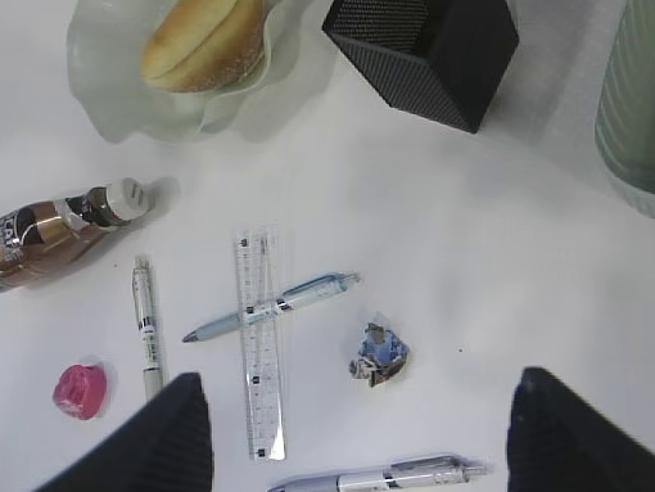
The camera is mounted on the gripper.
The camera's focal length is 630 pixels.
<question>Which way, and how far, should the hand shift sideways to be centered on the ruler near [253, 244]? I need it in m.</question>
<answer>0.072 to the left</answer>
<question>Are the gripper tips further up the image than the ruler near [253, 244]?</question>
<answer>nope</answer>
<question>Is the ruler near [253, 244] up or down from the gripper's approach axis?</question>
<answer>down</answer>
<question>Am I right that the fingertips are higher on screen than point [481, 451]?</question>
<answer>yep</answer>
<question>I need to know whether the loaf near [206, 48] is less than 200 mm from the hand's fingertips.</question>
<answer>nope</answer>
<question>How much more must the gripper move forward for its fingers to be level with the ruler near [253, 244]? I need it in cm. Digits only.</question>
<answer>34.6</answer>
